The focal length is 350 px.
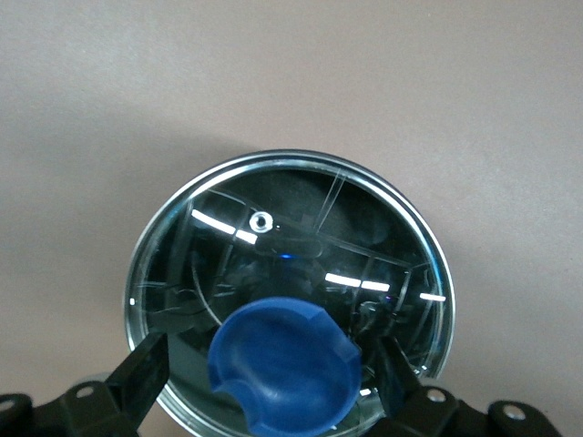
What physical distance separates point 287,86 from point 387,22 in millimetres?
80

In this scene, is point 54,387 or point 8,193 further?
point 54,387

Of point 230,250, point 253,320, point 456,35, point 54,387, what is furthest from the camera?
point 54,387

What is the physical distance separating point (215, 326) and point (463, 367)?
0.204 m

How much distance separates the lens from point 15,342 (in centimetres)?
28.4

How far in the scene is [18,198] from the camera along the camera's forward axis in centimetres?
26.5

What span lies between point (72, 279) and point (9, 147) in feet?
0.354

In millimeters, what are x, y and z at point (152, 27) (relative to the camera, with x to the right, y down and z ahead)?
(-99, -136, 244)

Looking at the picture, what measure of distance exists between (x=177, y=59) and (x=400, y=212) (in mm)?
188

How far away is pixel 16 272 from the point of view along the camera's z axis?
10.80 inches

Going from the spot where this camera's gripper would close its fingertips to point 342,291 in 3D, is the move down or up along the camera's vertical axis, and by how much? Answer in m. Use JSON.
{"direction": "up", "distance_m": 0.025}

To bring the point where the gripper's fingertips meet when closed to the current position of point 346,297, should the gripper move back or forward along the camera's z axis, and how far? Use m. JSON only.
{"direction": "forward", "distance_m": 0.025}

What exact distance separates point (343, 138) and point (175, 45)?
5.32 inches

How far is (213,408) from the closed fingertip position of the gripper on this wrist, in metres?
0.065

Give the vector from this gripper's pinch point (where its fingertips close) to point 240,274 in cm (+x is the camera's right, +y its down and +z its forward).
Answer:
(-1.9, -3.4, 2.8)

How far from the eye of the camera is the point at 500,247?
26.1 cm

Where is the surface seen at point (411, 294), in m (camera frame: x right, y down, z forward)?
(0.061, 0.037, 0.183)

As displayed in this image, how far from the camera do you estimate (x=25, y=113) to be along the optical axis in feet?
0.838

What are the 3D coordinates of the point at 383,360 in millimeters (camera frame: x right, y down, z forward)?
(35, 54, 136)

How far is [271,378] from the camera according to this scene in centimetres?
13.3

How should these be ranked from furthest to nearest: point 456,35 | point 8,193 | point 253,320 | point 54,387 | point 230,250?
point 54,387
point 8,193
point 456,35
point 230,250
point 253,320

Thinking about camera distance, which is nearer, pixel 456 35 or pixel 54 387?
pixel 456 35

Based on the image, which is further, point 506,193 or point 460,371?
point 460,371

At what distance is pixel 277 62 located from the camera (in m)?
0.245

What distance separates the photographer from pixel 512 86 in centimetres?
24.3

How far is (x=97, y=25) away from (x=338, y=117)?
0.593 ft

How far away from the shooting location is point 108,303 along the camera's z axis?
0.906ft
